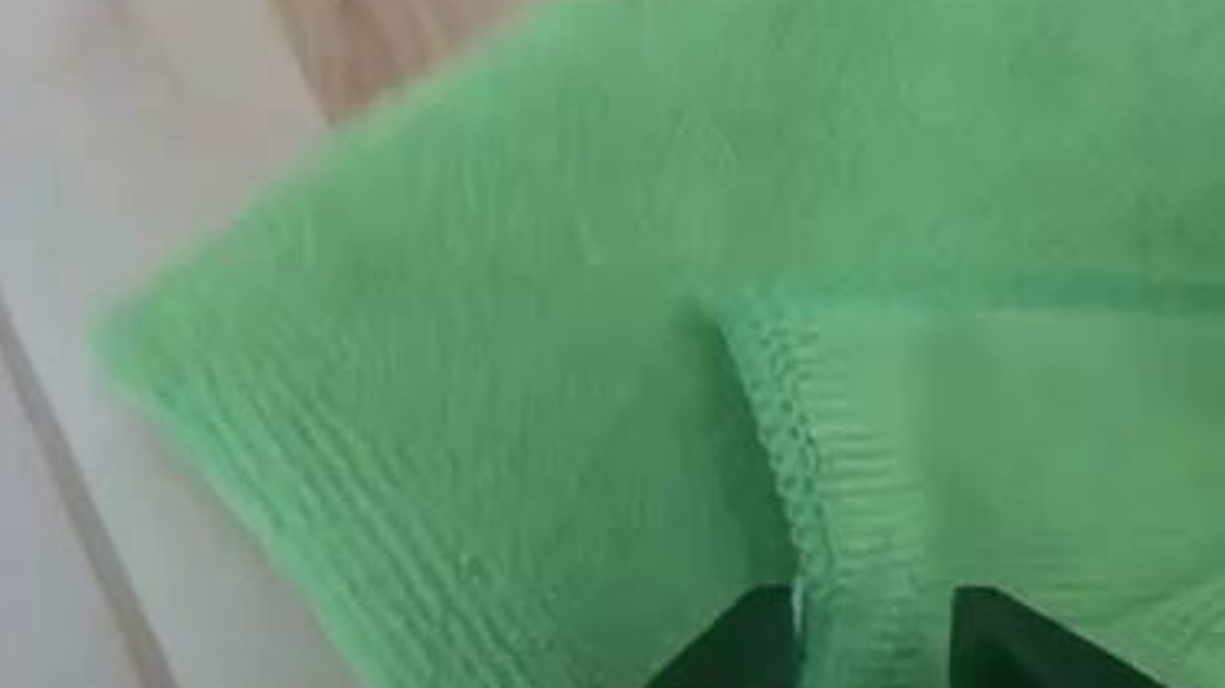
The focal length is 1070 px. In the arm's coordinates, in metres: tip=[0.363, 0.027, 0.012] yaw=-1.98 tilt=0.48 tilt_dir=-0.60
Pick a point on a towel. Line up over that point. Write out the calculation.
Towel: at (958, 244)
Going straight down, the gripper lands at: (862, 619)
Error right in the image: about 0.013 m
Error up in the image: about 0.044 m
Image right, in the arm's axes = (cos(yaw), sin(yaw)) = (cos(-1.98), sin(-1.98)) = (-0.398, -0.917)
Image up, in the arm's axes = (-sin(yaw), cos(yaw)) = (0.917, -0.398)
Move = error right * image right + error up * image up = 0.013 * (-0.398, -0.917) + 0.044 * (0.917, -0.398) = (0.035, -0.029) m
Target = tip + move = (0.363, 0.027) + (0.035, -0.029) = (0.398, -0.002) m
Distance to move = sqrt(0.035^2 + (-0.029)^2) = 0.045 m
Lined up before moving (within 0.02 m)? 0.045 >= 0.02, so no
